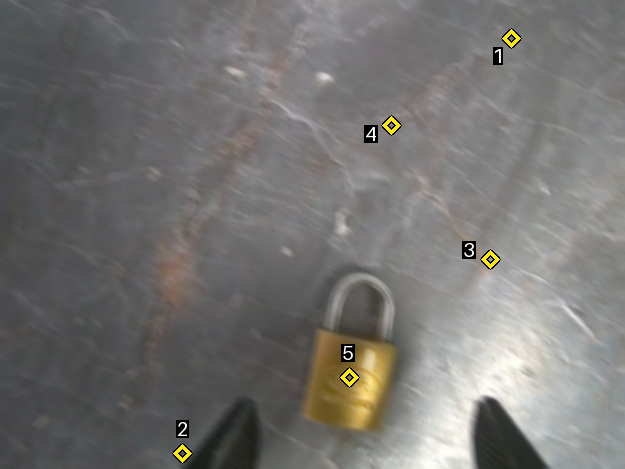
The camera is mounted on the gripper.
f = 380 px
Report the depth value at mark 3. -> Approx. 125 millimetres.
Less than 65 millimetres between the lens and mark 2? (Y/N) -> N.
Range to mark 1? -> Approx. 125 millimetres.
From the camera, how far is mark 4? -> Approx. 127 millimetres.
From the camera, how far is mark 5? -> Approx. 116 millimetres.
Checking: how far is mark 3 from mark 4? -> Approx. 55 millimetres.
